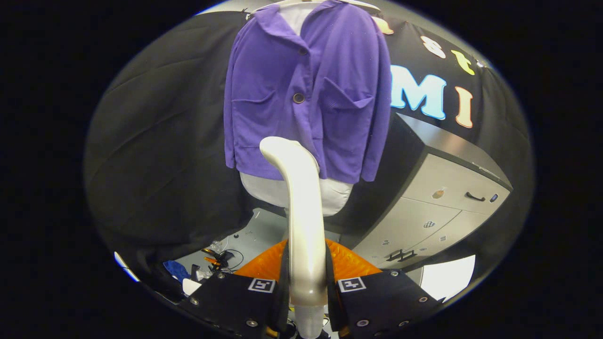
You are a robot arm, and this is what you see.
Q1. Give me the depth of the surface at (393, 193). Answer in a sentence.
A1. The depth of the surface at (393, 193) is 36.7 centimetres.

Q2. How far does the camera sit from the floor seen at (254, 235)? Answer in a sentence.
A2. The image puts the floor seen at (254, 235) at a depth of 115.1 centimetres.

Q3. Check whether the distance from the camera to the white mannequin torso seen at (337, 195) is below 62 centimetres. Write 1 for yes and 0 for no.
A3. 1

